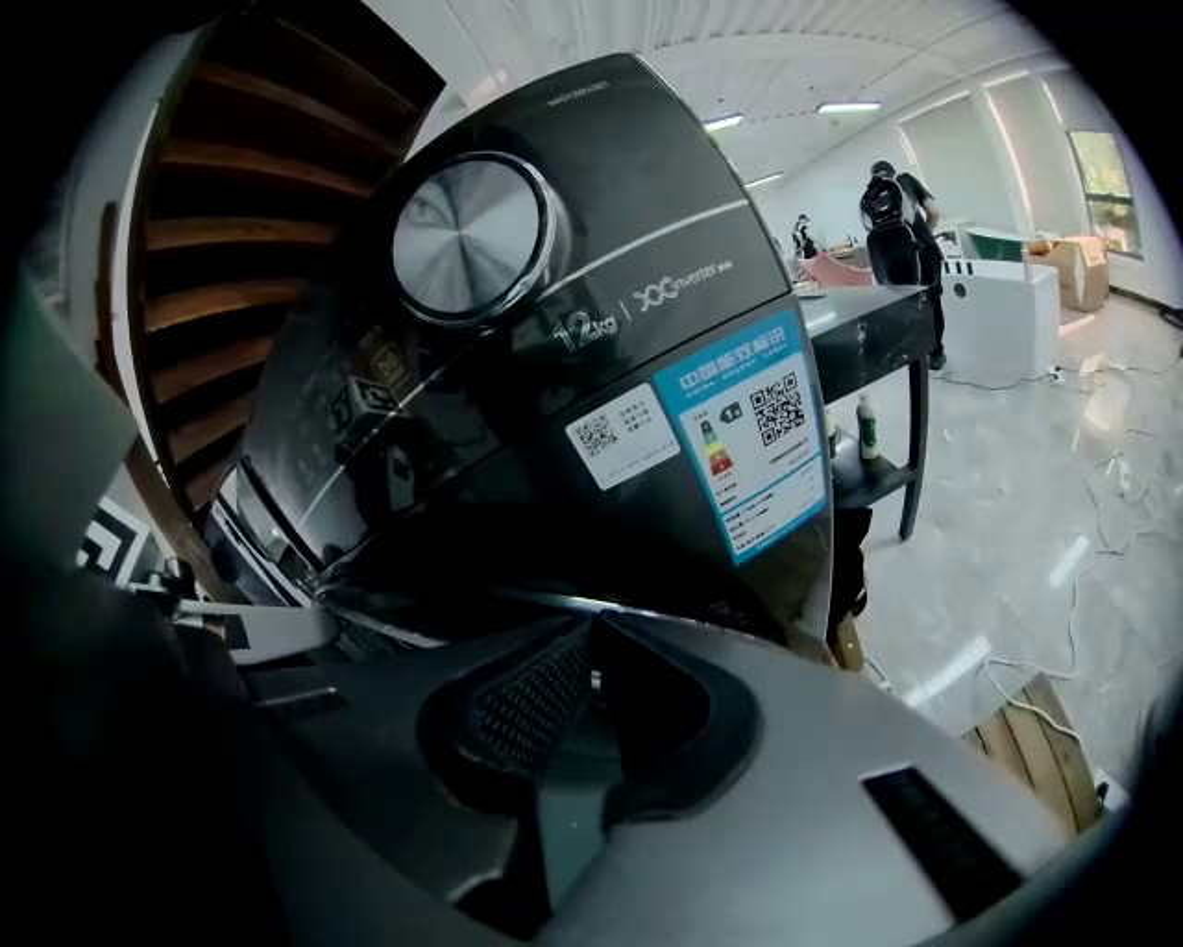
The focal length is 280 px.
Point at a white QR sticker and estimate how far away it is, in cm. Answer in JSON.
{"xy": [621, 441], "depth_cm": 11.5}
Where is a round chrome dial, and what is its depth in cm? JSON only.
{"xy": [470, 237], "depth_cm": 7.0}
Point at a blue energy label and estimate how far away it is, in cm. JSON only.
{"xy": [749, 452], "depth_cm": 11.6}
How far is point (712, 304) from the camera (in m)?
0.090
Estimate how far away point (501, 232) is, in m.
0.069
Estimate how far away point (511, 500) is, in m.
0.130
